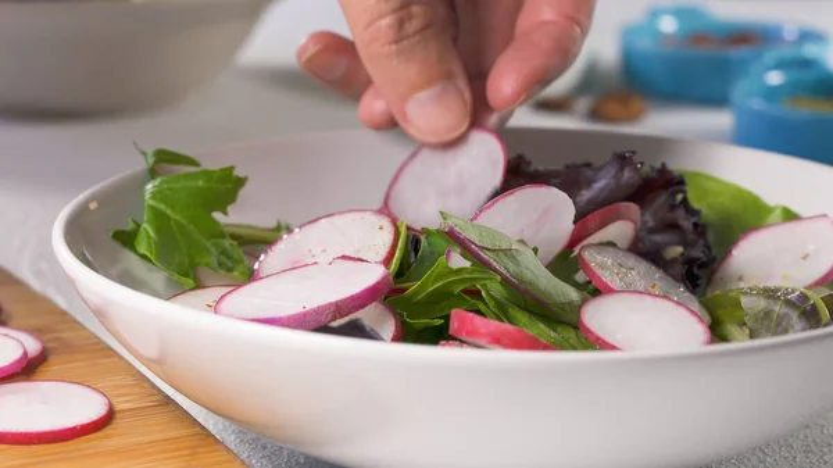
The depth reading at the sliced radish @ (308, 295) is 45.1 cm.
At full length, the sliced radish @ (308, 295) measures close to 4.6 cm.
